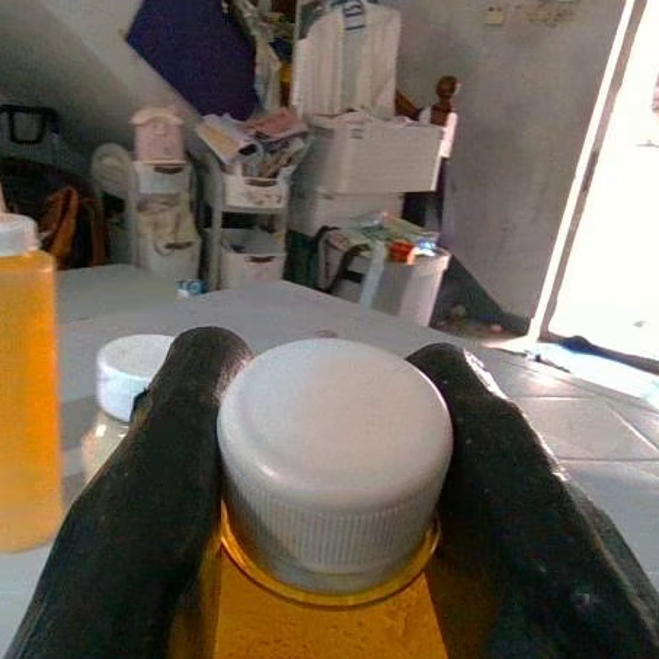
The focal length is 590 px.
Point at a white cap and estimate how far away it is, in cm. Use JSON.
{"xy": [336, 432], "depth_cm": 6.6}
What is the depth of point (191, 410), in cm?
6.9
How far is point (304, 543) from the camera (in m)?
0.064
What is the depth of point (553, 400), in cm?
53.9
